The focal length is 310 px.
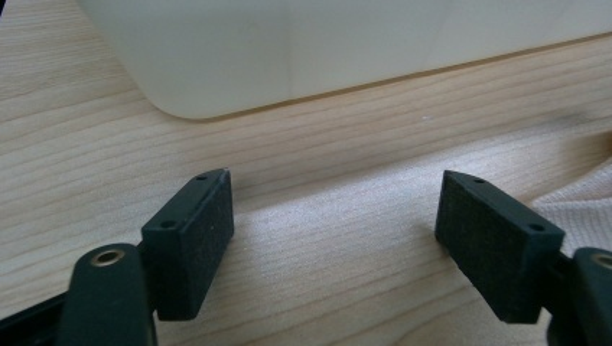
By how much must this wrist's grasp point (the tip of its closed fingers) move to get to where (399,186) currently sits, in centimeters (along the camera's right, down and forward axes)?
(2.4, -0.3, 0.1)

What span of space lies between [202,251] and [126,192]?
0.193 ft

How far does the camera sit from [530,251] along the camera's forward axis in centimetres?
6.2

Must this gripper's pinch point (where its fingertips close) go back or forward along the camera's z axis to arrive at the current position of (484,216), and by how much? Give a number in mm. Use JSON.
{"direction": "back", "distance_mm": 41}

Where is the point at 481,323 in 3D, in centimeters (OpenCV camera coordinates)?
(5.2, 4.5, 9.2)

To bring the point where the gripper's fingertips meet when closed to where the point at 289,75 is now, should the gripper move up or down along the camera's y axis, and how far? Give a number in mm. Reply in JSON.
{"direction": "up", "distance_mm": 43}

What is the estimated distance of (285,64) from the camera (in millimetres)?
109

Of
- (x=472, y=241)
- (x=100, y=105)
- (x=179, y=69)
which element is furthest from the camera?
(x=100, y=105)

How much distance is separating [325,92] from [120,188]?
0.09 m

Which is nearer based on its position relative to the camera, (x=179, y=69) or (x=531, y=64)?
(x=179, y=69)

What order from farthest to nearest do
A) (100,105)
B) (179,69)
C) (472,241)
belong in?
(100,105) → (179,69) → (472,241)

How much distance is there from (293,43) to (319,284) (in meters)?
0.08

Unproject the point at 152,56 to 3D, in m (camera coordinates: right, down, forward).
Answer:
(-0.046, -0.035, 0.094)

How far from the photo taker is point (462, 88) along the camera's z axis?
0.452ft

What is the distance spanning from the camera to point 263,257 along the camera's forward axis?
4.01 inches

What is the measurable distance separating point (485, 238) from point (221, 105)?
0.10m

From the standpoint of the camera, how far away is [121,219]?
0.11 metres

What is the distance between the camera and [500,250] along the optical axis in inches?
2.69

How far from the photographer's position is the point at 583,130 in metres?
0.13

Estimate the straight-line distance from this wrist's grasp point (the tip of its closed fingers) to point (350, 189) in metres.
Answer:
0.006

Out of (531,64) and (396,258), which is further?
(531,64)

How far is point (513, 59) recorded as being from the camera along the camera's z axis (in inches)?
5.78

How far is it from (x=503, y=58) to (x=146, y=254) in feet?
0.55

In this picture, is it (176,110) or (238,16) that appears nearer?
(238,16)

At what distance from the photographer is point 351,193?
0.371 ft

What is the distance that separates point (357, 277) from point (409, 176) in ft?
0.14

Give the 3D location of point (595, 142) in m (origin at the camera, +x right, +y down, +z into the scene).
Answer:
(0.116, -0.013, 0.125)
